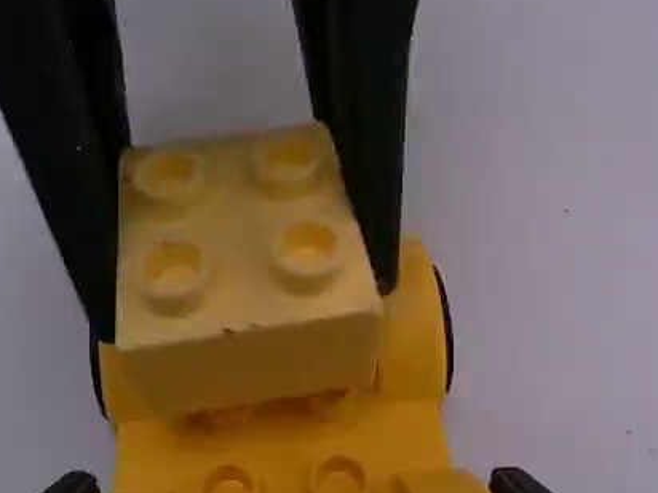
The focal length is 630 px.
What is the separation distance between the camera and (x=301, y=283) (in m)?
0.08

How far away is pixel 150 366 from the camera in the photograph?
7.7 cm

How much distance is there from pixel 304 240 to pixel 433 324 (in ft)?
0.10

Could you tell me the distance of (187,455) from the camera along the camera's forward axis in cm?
9.3

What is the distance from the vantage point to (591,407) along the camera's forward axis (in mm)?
123

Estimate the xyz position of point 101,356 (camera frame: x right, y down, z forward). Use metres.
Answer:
(-0.037, 0.018, 0.098)

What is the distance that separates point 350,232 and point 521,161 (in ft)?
0.35

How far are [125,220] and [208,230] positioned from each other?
0.039 ft

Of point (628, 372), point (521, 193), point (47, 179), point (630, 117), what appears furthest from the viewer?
point (630, 117)

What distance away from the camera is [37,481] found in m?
0.11

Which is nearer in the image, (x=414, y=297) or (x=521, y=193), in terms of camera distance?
(x=414, y=297)

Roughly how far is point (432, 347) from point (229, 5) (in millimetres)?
181

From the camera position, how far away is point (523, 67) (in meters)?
0.21

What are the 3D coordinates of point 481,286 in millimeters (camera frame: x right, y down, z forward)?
(34, 9, 144)

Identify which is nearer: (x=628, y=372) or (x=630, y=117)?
(x=628, y=372)

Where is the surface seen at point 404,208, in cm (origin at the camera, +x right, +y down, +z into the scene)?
(1.9, -1.0, 16.2)

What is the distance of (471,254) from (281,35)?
0.379 feet

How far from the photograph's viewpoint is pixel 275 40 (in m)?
0.22

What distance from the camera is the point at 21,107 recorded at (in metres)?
0.07

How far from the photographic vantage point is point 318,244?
8.3cm

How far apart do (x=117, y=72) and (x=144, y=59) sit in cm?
10.7

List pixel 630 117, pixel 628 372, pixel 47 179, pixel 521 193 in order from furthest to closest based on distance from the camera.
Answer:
1. pixel 630 117
2. pixel 521 193
3. pixel 628 372
4. pixel 47 179

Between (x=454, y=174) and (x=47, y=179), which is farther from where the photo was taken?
(x=454, y=174)
